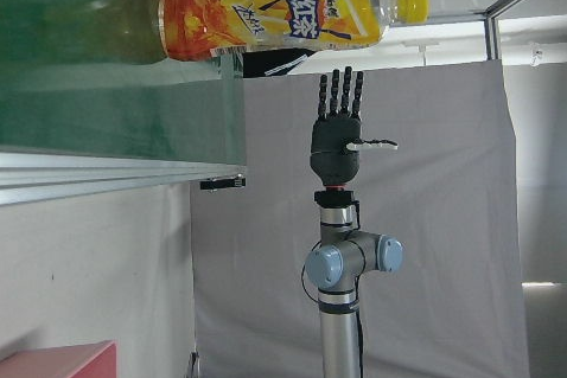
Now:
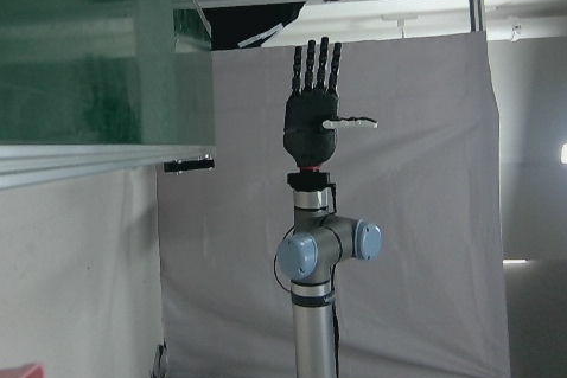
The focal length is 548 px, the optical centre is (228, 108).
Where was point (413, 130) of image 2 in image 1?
[433, 152]
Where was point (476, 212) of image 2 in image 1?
[494, 231]
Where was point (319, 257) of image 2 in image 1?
[344, 268]
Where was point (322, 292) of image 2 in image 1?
[347, 299]
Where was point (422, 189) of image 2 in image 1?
[442, 208]
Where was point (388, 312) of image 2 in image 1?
[410, 326]
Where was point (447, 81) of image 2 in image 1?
[466, 105]
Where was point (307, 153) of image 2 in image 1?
[333, 173]
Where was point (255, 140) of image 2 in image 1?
[283, 160]
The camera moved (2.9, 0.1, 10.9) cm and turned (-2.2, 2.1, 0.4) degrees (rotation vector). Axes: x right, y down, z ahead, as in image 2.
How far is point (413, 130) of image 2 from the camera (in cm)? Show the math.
Same point in image 1: (433, 152)
Lens distortion: small
Corrected for the turn = (433, 152) rotated by (2.2, -2.1, -0.4) degrees = (410, 129)
Parallax in x = 410 - 413 = -3 px, too small to triangulate
Estimated depth ≈ 154.6 cm
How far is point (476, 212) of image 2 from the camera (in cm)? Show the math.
Same point in image 1: (494, 231)
Lens distortion: small
Corrected for the turn = (494, 231) rotated by (2.2, -2.1, -0.4) degrees = (468, 205)
Parallax in x = 468 - 476 = -8 px, too small to triangulate
Estimated depth ≈ 150.3 cm
